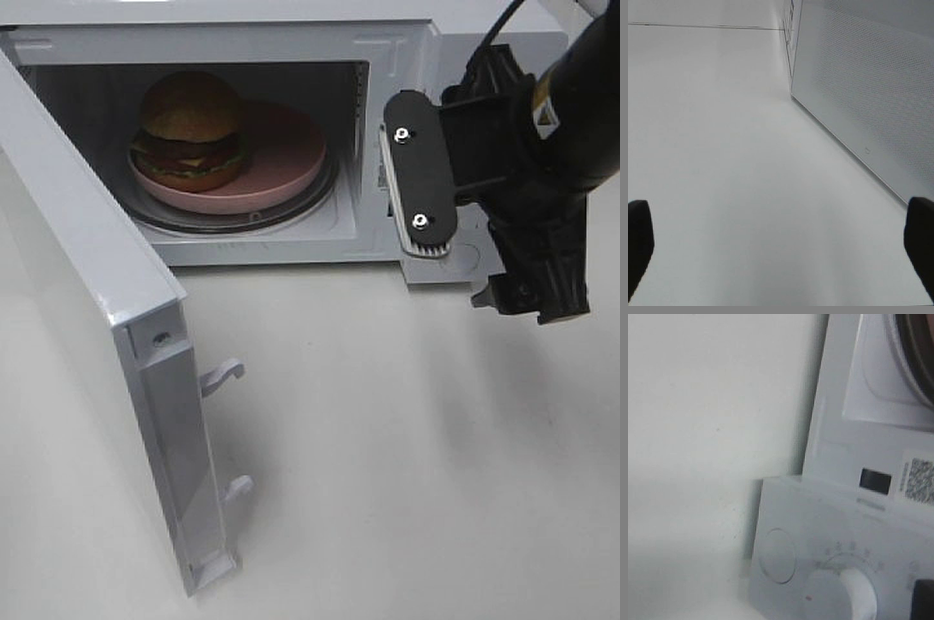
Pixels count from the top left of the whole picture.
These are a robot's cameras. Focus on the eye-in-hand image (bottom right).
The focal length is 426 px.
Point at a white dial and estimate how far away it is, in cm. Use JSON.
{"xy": [852, 604], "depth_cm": 20.8}
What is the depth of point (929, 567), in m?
0.190
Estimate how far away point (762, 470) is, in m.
0.304
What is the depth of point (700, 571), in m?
0.303
